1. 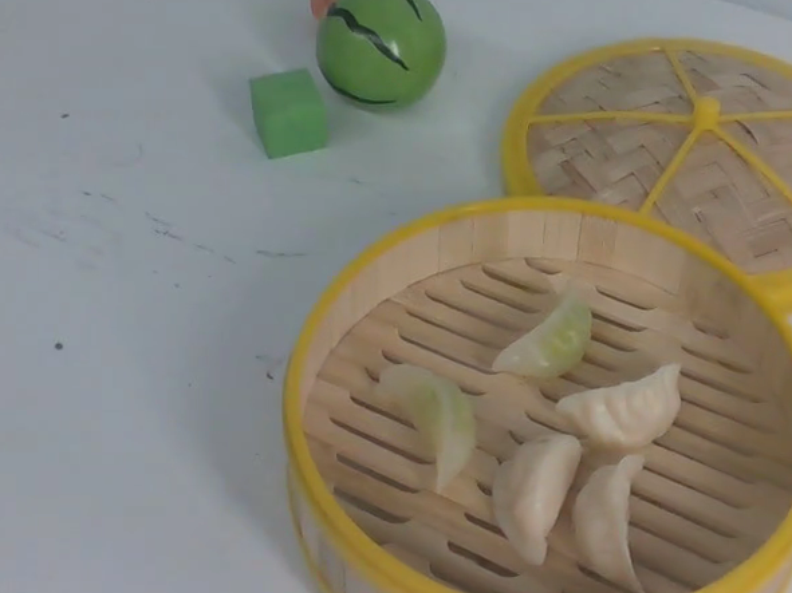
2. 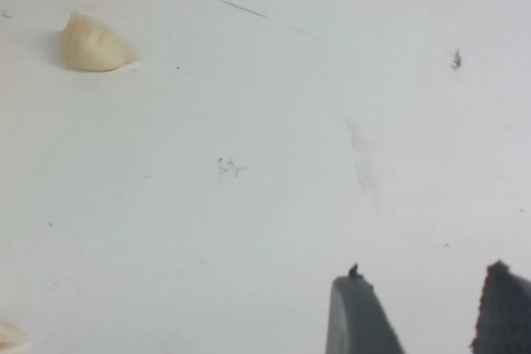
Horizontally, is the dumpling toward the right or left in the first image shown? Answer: right
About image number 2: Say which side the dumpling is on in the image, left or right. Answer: left
